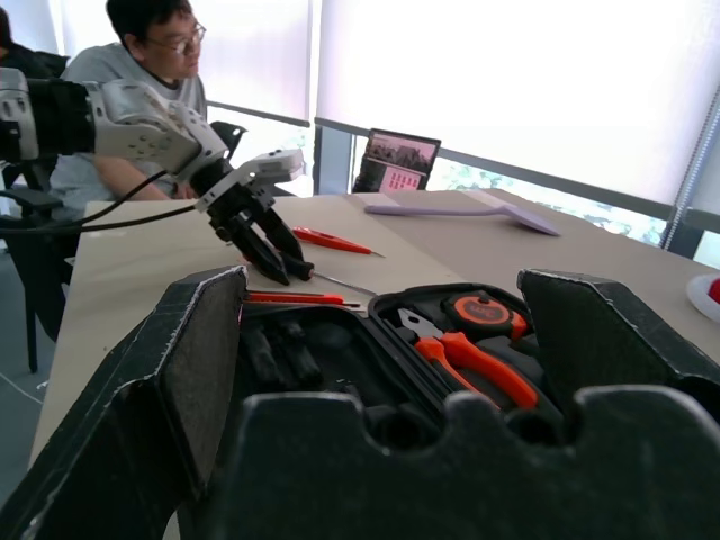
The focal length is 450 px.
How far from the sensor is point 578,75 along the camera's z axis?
91.9cm

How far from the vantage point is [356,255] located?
53.3cm

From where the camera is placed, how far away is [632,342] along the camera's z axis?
0.064m

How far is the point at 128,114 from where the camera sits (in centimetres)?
35.6

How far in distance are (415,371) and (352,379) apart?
0.134 feet

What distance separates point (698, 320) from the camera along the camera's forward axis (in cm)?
45.4

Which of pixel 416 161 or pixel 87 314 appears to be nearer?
pixel 87 314

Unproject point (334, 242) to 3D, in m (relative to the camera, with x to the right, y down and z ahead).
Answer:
(-0.028, -0.028, 0.544)

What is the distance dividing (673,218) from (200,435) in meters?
0.988

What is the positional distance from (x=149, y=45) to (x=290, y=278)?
82.6cm

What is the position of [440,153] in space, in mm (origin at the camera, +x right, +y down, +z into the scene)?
(221, -298, 1189)

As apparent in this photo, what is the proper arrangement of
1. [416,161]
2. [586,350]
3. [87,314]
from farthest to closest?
1. [416,161]
2. [87,314]
3. [586,350]

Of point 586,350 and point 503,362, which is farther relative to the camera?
point 503,362

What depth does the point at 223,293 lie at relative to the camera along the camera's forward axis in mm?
87

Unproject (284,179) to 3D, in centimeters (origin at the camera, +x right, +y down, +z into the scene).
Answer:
(-6.9, -8.1, 42.1)

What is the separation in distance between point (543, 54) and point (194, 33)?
30.84 inches

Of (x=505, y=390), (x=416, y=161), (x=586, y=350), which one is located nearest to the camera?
(x=586, y=350)

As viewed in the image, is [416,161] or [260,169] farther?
[416,161]

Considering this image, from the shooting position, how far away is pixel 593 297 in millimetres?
74

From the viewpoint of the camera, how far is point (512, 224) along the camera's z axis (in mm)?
716

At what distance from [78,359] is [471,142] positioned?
1030 mm

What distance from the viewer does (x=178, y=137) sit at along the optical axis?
15.24 inches

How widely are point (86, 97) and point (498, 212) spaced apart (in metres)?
0.579
